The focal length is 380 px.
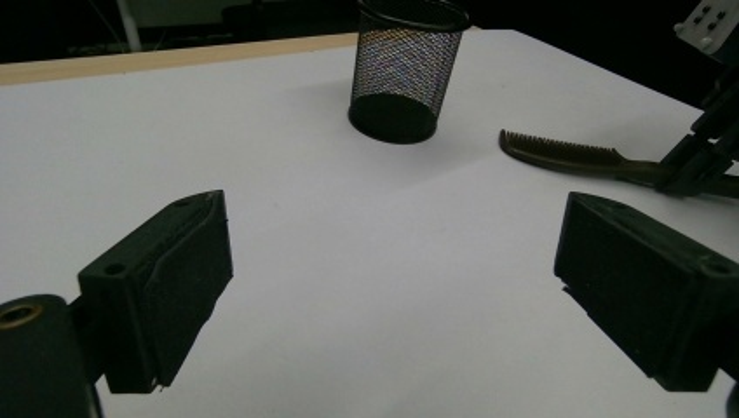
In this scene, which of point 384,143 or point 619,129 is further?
point 619,129

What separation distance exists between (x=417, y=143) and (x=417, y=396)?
21.6 cm

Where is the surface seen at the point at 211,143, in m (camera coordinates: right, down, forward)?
(-0.121, -0.051, 0.291)

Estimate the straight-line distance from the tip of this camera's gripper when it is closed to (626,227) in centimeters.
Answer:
5.5

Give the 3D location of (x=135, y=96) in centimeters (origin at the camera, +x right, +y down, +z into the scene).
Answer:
(-20.3, -9.8, 32.6)

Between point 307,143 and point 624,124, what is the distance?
14.15 inches

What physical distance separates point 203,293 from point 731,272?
9.9 centimetres

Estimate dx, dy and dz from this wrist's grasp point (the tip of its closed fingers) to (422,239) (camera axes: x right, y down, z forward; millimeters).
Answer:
(25, 18, 135)

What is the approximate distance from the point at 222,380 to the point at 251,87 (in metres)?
0.28

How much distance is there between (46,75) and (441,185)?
0.39m

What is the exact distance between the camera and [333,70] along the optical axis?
1.385 feet

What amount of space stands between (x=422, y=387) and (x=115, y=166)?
0.792ft

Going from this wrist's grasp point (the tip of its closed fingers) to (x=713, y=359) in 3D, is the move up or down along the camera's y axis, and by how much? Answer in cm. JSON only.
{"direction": "down", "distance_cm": 2.5}

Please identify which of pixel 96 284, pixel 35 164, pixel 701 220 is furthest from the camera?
pixel 701 220

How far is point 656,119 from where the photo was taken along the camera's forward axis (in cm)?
44.6

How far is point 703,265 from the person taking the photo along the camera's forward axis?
6.5cm

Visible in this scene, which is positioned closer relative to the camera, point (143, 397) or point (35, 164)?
point (143, 397)

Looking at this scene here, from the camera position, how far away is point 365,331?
0.630 feet

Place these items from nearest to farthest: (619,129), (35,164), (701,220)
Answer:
(35,164) → (701,220) → (619,129)

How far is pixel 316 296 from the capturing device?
0.20 m

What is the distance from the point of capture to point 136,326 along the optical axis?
0.06 metres

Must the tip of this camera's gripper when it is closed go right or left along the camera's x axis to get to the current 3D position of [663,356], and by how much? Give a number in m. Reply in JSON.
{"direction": "right", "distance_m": 0.045}

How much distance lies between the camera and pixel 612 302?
0.08 metres

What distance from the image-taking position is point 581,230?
9.0cm

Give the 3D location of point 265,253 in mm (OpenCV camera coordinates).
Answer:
(-60, 26, 220)

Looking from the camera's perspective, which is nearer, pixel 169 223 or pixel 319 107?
pixel 169 223

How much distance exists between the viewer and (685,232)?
0.963 feet
